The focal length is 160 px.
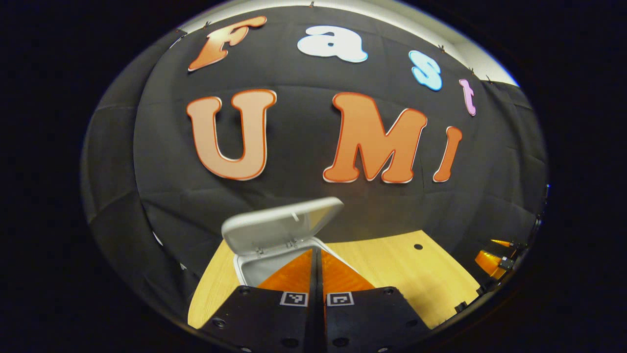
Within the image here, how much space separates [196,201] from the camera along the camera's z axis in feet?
1.591

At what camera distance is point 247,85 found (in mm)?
332

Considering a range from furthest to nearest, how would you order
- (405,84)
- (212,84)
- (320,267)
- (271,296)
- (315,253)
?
(405,84) > (212,84) > (315,253) > (320,267) > (271,296)

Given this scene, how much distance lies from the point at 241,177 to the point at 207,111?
0.871 feet

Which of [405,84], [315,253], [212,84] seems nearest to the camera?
[315,253]

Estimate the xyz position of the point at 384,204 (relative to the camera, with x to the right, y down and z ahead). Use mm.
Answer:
(298, 105, 607)

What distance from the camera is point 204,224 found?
549 mm

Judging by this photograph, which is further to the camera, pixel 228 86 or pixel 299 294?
pixel 228 86

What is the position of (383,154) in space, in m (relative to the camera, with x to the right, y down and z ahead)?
(0.234, -0.105, 0.485)

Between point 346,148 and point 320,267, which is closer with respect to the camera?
point 320,267

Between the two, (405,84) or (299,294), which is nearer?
(299,294)

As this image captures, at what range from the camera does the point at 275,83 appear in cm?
34.5

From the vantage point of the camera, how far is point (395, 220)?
2.250ft

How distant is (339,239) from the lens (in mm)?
720

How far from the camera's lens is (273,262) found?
31.8 centimetres

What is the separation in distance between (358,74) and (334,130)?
0.758 feet

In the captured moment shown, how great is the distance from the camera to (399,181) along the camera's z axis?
0.552 m

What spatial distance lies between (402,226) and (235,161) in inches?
33.22

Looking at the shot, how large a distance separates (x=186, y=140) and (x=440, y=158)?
1.022 meters

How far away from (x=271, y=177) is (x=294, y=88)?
30.9 centimetres

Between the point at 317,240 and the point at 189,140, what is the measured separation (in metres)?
0.534

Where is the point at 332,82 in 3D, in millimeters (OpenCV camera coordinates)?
(55, -327, 368)

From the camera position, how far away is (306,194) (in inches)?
20.86
